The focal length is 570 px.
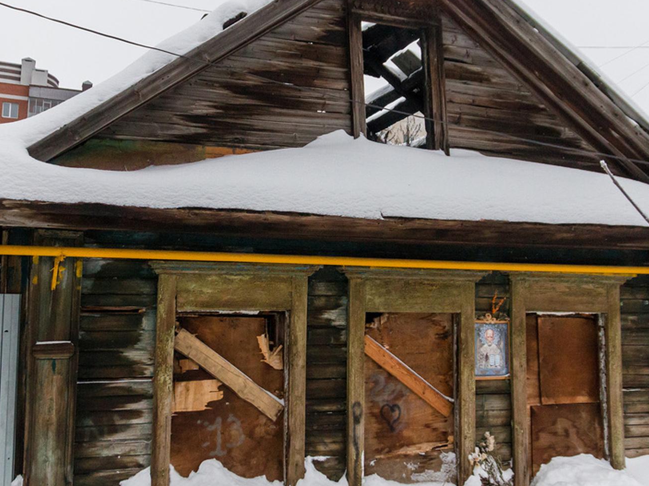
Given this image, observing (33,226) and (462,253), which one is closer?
(33,226)

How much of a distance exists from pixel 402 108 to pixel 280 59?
3419 mm

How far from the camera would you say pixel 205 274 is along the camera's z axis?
5.09 metres

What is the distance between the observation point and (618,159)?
688 cm

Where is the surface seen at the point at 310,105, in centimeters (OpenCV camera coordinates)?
(-15, -140, 584)

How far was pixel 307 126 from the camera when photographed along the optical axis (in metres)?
5.81

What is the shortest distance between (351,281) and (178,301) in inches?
65.0

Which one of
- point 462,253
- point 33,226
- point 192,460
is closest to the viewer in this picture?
point 33,226

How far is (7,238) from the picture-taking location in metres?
4.78

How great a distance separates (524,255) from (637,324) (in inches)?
66.9

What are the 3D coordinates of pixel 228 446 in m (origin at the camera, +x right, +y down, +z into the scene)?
(-0.88, 1.86, 5.25)

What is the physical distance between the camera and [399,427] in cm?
584

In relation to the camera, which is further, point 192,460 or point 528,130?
point 528,130

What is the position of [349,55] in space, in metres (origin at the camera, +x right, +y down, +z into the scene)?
(0.25, -1.97, 6.02)

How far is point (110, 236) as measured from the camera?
193 inches

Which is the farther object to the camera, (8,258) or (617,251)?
(617,251)

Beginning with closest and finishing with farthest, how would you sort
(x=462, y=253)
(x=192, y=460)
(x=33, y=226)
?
(x=33, y=226)
(x=192, y=460)
(x=462, y=253)

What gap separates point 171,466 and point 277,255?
209 cm

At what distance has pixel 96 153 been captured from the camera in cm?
488

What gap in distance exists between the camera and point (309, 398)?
215 inches

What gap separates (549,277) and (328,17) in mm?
3635

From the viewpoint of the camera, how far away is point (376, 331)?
19.1ft

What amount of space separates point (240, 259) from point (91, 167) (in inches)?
59.2
